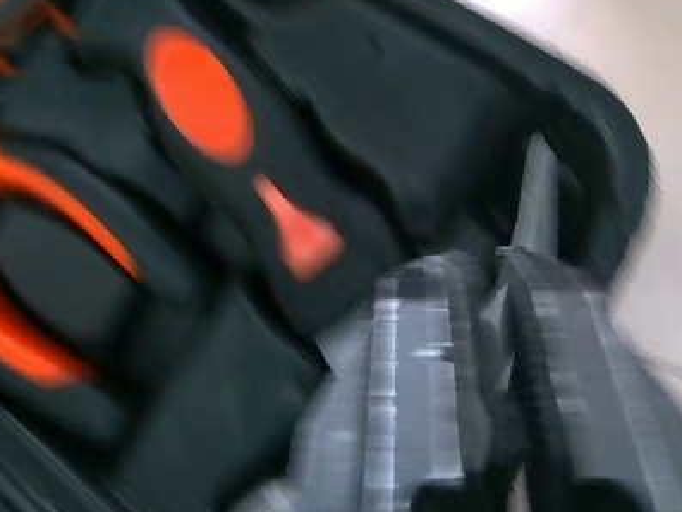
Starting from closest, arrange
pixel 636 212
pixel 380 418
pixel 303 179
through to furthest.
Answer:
pixel 380 418 → pixel 636 212 → pixel 303 179

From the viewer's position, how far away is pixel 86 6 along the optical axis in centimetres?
18.3

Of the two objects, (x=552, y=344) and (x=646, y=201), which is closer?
(x=552, y=344)

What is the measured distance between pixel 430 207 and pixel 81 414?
0.09 m

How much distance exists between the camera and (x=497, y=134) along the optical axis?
13.6 cm

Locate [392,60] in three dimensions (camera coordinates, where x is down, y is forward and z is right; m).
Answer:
(-0.043, 0.147, 0.012)

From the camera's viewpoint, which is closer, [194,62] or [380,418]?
[380,418]

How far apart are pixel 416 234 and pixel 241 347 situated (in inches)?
1.84

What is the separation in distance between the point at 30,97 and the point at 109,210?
0.153ft

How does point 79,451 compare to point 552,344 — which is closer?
point 552,344

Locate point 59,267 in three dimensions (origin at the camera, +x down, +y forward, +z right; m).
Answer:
(0.003, 0.174, -0.069)

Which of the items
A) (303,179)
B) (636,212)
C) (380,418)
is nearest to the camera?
(380,418)

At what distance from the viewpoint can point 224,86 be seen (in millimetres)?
162

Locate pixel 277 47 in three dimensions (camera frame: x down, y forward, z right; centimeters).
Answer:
(-5.0, 16.1, -1.5)

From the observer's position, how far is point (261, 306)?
0.15 metres

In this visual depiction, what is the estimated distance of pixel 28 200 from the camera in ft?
0.59

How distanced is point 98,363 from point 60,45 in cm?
8.7

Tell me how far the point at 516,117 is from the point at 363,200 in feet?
0.12

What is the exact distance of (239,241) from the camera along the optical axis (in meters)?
0.16

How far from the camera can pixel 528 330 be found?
7.0 centimetres

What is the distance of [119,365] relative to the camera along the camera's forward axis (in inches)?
6.61

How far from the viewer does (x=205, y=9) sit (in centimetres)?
17.3
